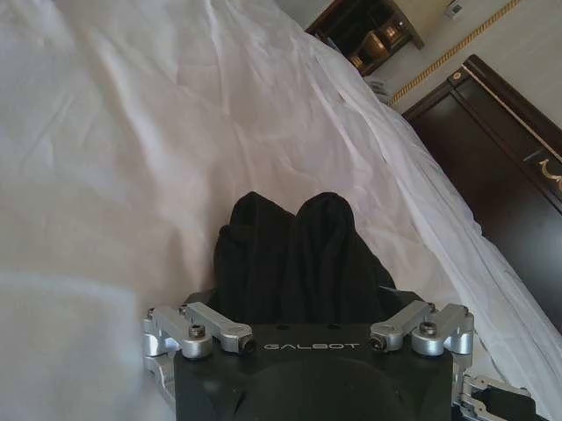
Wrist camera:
Query: For this image, determine the depth of pixel (382, 39). Tell me briefly.
Result: Pixel (382, 39) is at a depth of 2.27 m.
Query: Give the depth of pixel (468, 210) relative to the camera. Tell me briefly.
Result: Pixel (468, 210) is at a depth of 1.69 m.
Query: How much farther than pixel (105, 142) is pixel (526, 289) from the camera? Tell me briefly.
Result: The range offset of pixel (526, 289) beyond pixel (105, 142) is 1.19 m.
Query: Does pixel (529, 249) appear closer to the camera than pixel (31, 148) in this picture? Answer yes or no.
Result: no
